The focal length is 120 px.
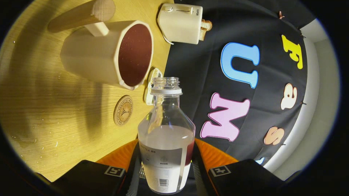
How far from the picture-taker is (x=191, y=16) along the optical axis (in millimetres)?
306

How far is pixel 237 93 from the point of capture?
0.72 meters

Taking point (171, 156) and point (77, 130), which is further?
point (77, 130)

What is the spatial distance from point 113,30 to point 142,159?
0.15 metres

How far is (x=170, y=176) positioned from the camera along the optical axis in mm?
105

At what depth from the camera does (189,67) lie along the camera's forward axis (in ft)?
2.39

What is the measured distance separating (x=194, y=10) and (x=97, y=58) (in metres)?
0.41

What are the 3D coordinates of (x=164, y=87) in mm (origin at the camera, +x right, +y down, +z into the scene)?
(-9, -11, 107)

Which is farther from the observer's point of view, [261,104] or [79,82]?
[261,104]

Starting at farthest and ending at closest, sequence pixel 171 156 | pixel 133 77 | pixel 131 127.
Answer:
pixel 131 127 > pixel 133 77 > pixel 171 156

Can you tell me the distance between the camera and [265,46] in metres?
0.64

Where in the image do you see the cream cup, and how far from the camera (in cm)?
(107, 52), 7.4 cm

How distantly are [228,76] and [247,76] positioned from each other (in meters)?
0.14

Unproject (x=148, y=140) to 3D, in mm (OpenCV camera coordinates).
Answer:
(-23, 45, 102)

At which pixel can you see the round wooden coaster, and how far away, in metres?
(123, 110), 0.286 metres

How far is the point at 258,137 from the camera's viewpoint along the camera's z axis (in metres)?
0.76

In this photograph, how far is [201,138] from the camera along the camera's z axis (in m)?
0.79

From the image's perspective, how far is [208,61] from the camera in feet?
2.33

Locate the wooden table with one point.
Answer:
(53, 108)

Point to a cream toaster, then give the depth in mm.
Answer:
[180,23], 332 mm

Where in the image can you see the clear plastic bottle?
[165,136]

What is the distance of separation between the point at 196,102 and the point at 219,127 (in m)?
0.27
